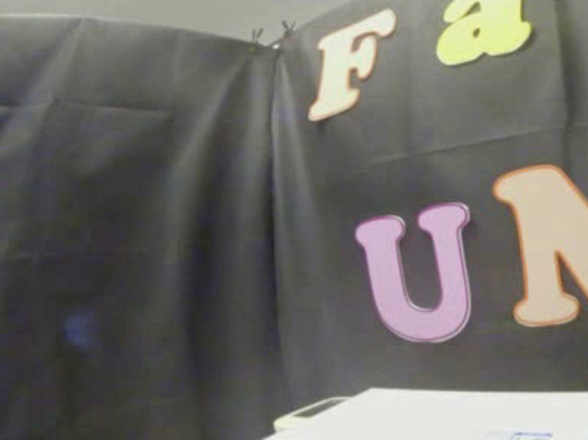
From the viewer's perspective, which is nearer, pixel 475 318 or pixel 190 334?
pixel 475 318

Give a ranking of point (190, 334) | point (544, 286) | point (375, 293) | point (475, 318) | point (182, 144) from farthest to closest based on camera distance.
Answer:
point (182, 144)
point (190, 334)
point (375, 293)
point (475, 318)
point (544, 286)

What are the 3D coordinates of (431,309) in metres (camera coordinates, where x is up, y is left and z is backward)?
(-0.201, -0.268, -0.883)

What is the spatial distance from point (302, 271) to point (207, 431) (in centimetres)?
51.2

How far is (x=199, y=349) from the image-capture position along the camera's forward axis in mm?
1132

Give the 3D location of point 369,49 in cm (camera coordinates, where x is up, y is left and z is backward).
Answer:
(48.9, -14.2, -113.6)

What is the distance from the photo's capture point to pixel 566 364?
66.1 centimetres

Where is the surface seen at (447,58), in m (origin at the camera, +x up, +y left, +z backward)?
(0.405, -0.287, -0.941)

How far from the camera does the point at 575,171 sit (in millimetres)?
682

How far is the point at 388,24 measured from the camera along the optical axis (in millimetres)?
1107

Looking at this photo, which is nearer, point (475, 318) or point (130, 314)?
point (475, 318)

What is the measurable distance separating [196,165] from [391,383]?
2.619ft

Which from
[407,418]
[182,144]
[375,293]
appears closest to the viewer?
[407,418]

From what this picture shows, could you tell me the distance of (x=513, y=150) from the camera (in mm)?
779

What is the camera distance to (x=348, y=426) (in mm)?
570

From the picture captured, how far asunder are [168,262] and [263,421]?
51.0 centimetres

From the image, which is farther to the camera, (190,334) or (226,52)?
(226,52)

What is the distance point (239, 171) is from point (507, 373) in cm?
91.4

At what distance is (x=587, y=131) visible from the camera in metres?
0.675

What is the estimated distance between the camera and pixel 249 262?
126.5cm

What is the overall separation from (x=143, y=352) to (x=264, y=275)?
15.72 inches

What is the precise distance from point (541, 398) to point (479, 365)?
11.02 inches

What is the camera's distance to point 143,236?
1144 millimetres
